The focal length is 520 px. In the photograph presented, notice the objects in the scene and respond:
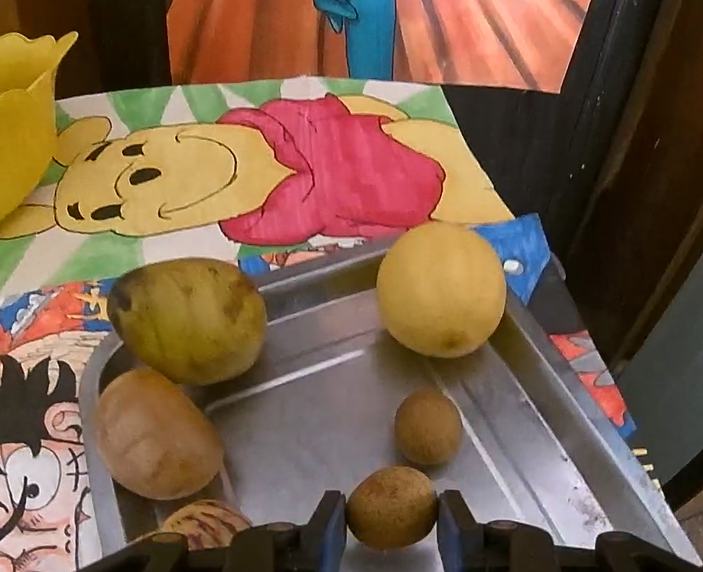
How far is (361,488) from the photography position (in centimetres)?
14.4

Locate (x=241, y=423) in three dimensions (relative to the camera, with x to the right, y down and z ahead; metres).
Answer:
(-0.046, 0.055, 0.207)

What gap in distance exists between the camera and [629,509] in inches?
6.66

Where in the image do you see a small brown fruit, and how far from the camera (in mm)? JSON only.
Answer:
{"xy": [391, 508], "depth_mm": 135}

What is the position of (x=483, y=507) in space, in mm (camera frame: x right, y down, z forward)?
(51, 84, 183)

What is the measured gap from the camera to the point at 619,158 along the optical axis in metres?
0.82

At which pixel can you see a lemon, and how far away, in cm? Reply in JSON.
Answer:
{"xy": [441, 291], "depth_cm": 20.0}

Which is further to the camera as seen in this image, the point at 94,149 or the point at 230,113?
the point at 230,113

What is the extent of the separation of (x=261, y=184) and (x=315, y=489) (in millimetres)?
217

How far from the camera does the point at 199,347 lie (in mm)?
182

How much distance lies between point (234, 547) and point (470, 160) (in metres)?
0.35

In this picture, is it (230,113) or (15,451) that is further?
(230,113)

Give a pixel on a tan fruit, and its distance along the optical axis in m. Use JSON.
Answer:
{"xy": [155, 435], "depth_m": 0.159}

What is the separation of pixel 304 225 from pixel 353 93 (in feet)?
0.62

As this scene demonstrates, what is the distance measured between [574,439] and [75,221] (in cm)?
31.4

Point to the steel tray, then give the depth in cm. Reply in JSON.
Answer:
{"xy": [569, 396], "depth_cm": 20.1}

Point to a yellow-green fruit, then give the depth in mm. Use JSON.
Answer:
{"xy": [188, 319], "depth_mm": 178}

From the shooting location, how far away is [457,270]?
202 mm

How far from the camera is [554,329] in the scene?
0.810 ft

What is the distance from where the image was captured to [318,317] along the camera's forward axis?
0.812ft

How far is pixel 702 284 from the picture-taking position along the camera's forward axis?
63.8cm

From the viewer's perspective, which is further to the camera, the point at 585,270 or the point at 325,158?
the point at 585,270
